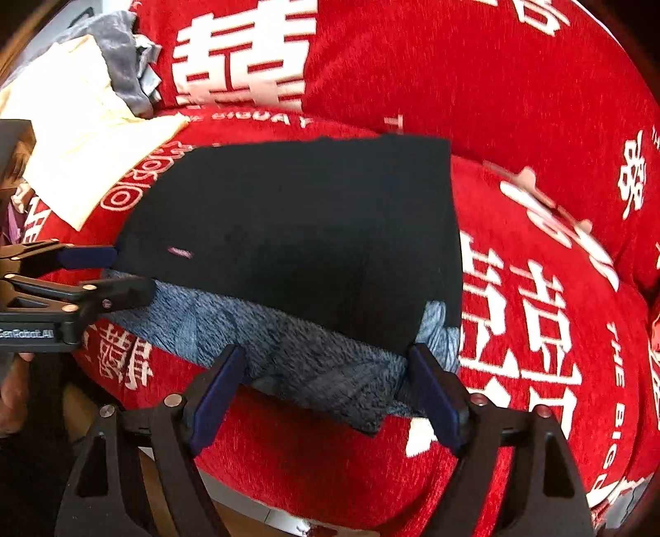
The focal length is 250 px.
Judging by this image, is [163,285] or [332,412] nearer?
[332,412]

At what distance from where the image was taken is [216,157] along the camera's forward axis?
0.699 ft

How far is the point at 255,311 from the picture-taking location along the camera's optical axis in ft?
0.409

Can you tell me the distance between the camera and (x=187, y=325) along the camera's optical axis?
124 mm

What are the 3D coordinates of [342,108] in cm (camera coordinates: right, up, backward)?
(3.1, 30.6, -37.4)

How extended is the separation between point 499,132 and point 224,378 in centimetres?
46.3

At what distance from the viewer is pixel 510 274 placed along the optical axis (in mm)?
205

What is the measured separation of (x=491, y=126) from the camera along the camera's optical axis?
0.279 metres

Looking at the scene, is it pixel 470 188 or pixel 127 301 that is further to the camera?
pixel 470 188

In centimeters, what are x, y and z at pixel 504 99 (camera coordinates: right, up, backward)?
(27.7, 27.9, -23.6)

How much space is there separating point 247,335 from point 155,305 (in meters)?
0.068

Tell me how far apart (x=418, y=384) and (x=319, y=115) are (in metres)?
0.472

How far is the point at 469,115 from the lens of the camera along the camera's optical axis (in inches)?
11.24

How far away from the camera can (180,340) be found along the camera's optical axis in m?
0.123

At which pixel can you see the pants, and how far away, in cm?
[289, 231], 15.4 cm

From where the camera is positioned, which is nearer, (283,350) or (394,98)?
(283,350)

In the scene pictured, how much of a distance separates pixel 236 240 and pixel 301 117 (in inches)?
14.22

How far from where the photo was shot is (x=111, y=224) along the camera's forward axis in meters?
0.214
